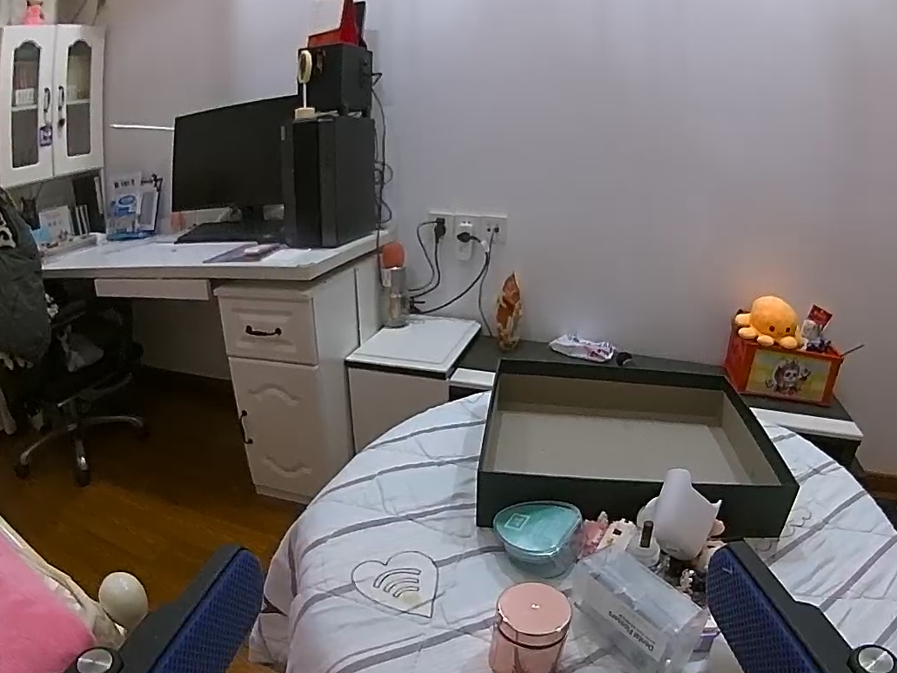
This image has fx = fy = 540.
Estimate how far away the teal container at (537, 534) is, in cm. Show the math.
True size ~ 6.3 cm
Opposite edges: (496, 534), (578, 543)
Size in pixels = sqrt((578 - 496)**2 + (543 - 534)**2) = 82 px
Depth = focal length * true size / size in pixels = 540 * 6.3 / 82 = 41.5 cm
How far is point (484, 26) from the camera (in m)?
1.35
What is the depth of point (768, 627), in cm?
7.9
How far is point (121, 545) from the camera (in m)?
1.27
